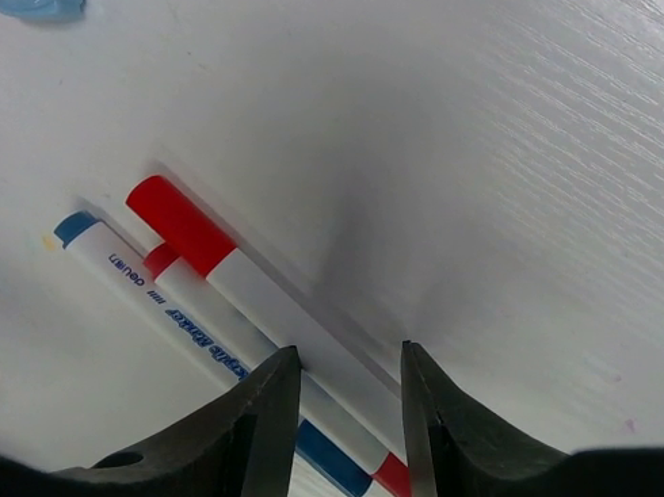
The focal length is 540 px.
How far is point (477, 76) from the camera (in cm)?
12.4
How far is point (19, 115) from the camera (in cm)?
15.1
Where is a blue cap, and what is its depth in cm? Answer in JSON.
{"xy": [77, 221], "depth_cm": 15.4}
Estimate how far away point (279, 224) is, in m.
0.15
